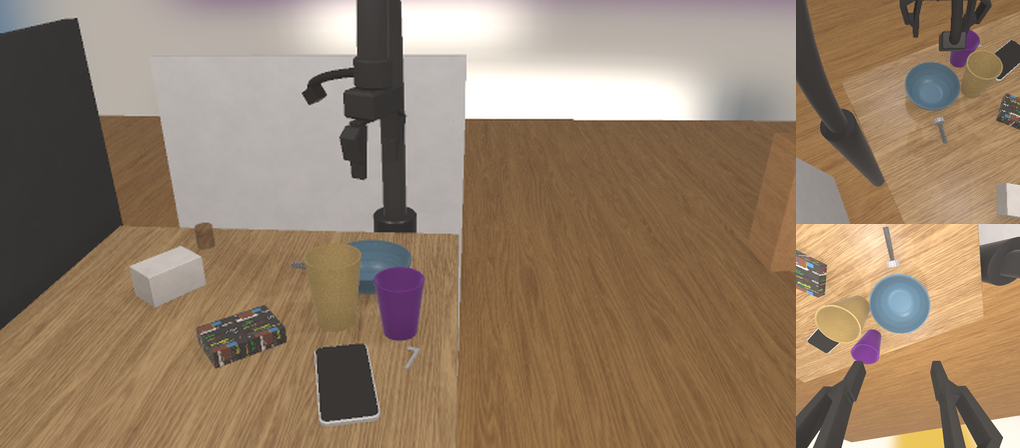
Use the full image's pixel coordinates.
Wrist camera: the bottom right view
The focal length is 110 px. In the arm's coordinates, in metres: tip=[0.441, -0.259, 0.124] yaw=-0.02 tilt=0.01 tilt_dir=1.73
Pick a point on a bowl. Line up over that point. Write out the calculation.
Bowl: pixel (899, 303)
Going straight down, the gripper lands at: (902, 308)
Error right in the picture ≈ -0.008 m
Error up in the picture ≈ 0.013 m
Picture right, in the arm's axes = (cos(yaw), sin(yaw)) = (cos(-0.02), sin(-0.02)) = (1.000, -0.020)
Picture up, in the arm's axes = (-sin(yaw), cos(yaw)) = (0.020, 1.000)
Move = error right × picture right + error up × picture up = -0.008 × (1.000, -0.020) + 0.013 × (0.020, 1.000) = (-0.008, 0.013) m
Goal = tip + move = (0.441, -0.259) + (-0.008, 0.013) = (0.433, -0.246) m
Distance to move = √((-0.008)² + 0.013²) = 0.015 m
Already lined up (within 0.02 m)? 0.015 < 0.02, so yes
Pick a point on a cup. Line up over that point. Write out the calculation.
Cup: pixel (842, 320)
Going straight down, the gripper lands at: (902, 308)
Error right in the picture ≈ -0.152 m
Error up in the picture ≈ -0.015 m
Picture right, in the arm's axes = (cos(yaw), sin(yaw)) = (cos(-0.02), sin(-0.02)) = (1.000, -0.020)
Picture up, in the arm's axes = (-sin(yaw), cos(yaw)) = (0.020, 1.000)
Move = error right × picture right + error up × picture up = -0.152 × (1.000, -0.020) + (-0.015) × (0.020, 1.000) = (-0.152, -0.012) m
Goal = tip + move = (0.441, -0.259) + (-0.152, -0.012) = (0.289, -0.271) m
Distance to move = √((-0.152)² + (-0.012)²) = 0.152 m
Already lined up (within 0.02 m)? 0.152 ≥ 0.02, so no
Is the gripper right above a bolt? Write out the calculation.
Bolt: pixel (890, 249)
Going straight down, the gripper lands at: (902, 308)
Error right in the picture ≈ -0.025 m
Error up in the picture ≈ 0.131 m
Picture right, in the arm's axes = (cos(yaw), sin(yaw)) = (cos(-0.02), sin(-0.02)) = (1.000, -0.020)
Picture up, in the arm's axes = (-sin(yaw), cos(yaw)) = (0.020, 1.000)
Move = error right × picture right + error up × picture up = -0.025 × (1.000, -0.020) + 0.131 × (0.020, 1.000) = (-0.022, 0.132) m
Goal = tip + move = (0.441, -0.259) + (-0.022, 0.132) = (0.419, -0.127) m
Distance to move = √((-0.022)² + 0.132²) = 0.134 m
Lined up (within 0.02 m)? 0.134 ≥ 0.02, so no
